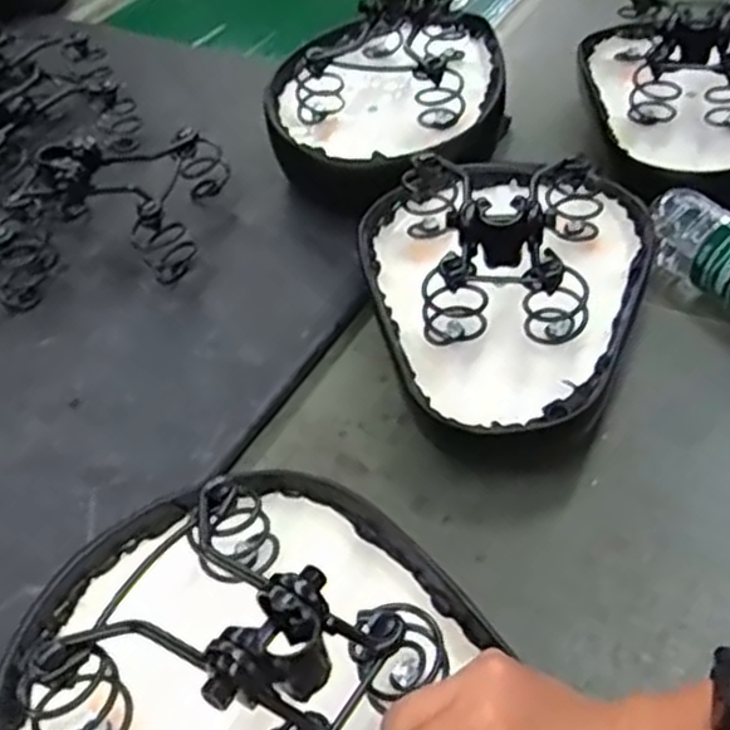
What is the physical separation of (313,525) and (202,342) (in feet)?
0.751

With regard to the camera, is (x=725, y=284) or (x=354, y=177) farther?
(x=354, y=177)

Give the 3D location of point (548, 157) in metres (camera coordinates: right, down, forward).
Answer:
(0.184, -0.207, 0.837)

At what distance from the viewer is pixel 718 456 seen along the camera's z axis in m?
0.563

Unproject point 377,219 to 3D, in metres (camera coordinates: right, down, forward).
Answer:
(0.011, -0.117, 0.687)

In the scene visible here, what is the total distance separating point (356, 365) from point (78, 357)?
0.222 m

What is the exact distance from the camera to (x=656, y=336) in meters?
0.641

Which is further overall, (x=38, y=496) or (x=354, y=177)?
(x=354, y=177)

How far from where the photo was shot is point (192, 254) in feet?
2.461

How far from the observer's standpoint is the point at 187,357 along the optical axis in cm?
67.7

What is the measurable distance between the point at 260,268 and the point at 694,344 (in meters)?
0.361

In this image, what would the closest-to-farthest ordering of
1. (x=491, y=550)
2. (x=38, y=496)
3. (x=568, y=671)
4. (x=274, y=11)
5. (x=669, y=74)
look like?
(x=568, y=671), (x=491, y=550), (x=38, y=496), (x=669, y=74), (x=274, y=11)

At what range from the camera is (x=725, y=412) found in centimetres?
58.7

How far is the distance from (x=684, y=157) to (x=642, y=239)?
144mm

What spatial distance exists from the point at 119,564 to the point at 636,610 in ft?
0.997

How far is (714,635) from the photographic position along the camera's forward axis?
488 mm

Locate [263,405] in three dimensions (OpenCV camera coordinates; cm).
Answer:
(-7.3, 2.9, 63.1)

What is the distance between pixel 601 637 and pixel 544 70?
0.850 metres

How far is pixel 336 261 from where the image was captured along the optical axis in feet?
2.397

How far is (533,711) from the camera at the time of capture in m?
0.352

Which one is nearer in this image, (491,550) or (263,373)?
(491,550)

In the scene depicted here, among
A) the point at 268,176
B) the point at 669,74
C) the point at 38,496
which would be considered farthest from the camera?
the point at 268,176

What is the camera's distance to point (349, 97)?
825 millimetres
